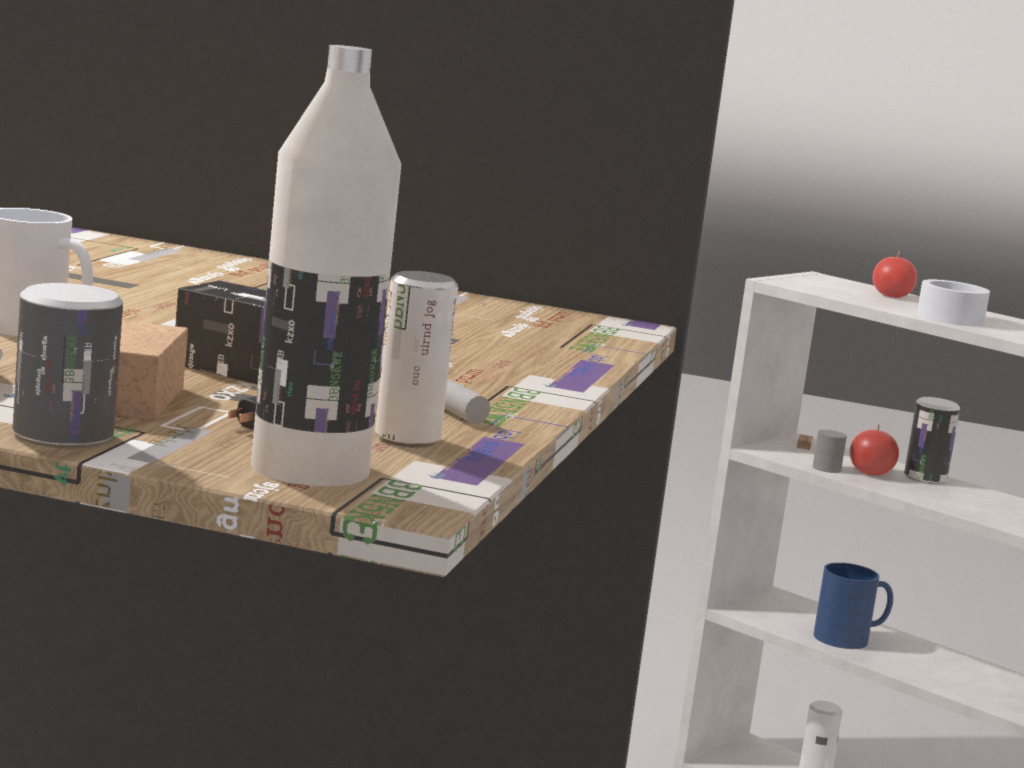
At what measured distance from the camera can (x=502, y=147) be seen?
6.930 feet

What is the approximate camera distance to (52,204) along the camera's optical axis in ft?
7.458

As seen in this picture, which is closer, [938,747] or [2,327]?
[2,327]

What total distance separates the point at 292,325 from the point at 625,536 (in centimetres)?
92.1

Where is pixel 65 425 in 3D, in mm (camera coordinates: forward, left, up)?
(1348, 325, -30)

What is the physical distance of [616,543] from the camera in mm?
2167

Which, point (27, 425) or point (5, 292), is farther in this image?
point (5, 292)

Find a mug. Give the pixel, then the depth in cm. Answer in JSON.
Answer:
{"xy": [34, 257], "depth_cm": 167.0}

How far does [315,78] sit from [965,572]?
257.9 cm

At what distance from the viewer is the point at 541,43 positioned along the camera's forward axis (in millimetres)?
2078

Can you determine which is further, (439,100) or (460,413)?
(439,100)

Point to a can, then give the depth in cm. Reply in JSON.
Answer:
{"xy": [416, 358], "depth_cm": 145.0}

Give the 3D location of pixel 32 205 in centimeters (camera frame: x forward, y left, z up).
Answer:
(228.0, 59.0, 22.0)

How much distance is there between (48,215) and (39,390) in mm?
430

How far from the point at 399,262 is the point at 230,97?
280mm

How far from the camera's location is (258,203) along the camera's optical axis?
220.3cm

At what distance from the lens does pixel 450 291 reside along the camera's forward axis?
144.9 cm

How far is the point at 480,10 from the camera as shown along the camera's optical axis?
2.089 m

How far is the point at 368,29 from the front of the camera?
6.977 feet
